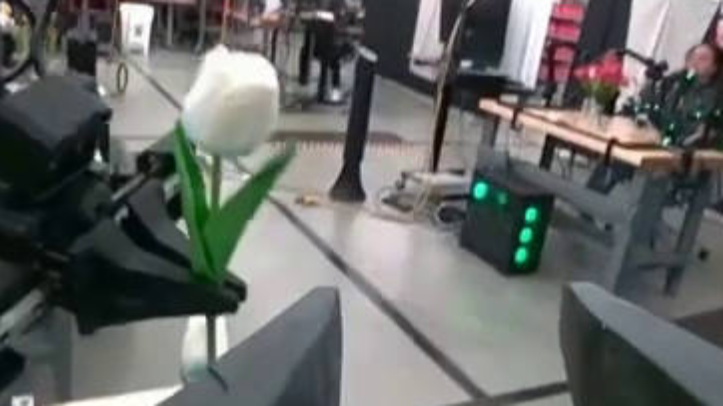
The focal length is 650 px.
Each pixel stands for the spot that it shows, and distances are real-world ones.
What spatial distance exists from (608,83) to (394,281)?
1662 mm

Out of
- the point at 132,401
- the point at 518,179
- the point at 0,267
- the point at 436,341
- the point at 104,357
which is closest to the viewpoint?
the point at 0,267

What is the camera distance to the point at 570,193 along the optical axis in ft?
11.68

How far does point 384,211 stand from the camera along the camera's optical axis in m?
4.44

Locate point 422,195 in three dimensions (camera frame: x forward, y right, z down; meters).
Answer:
(4.542, 0.431, -0.056)

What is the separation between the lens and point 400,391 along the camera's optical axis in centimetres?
246.2

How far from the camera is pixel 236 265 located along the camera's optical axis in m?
3.33

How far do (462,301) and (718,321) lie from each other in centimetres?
140.1

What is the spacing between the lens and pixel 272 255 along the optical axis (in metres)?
3.54

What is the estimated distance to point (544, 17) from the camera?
456.7 centimetres

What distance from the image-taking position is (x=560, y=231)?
4127mm

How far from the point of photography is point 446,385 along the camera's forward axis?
2.55 metres

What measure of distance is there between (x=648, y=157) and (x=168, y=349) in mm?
2422

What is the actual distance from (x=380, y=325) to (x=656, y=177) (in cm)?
164.7

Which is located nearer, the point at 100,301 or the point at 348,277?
the point at 100,301

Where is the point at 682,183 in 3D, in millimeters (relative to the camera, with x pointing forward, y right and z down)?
(3511, 1771, -110)

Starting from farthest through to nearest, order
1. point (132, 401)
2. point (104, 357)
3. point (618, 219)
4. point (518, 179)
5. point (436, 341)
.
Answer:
point (518, 179) > point (618, 219) > point (436, 341) > point (104, 357) > point (132, 401)

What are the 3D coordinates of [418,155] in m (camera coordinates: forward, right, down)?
(5.696, 0.505, -0.421)

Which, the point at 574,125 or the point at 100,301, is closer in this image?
the point at 100,301

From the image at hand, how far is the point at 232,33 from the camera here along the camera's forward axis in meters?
5.68

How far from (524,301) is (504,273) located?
0.33 m

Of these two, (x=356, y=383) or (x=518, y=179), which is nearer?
(x=356, y=383)

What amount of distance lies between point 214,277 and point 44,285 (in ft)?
0.27
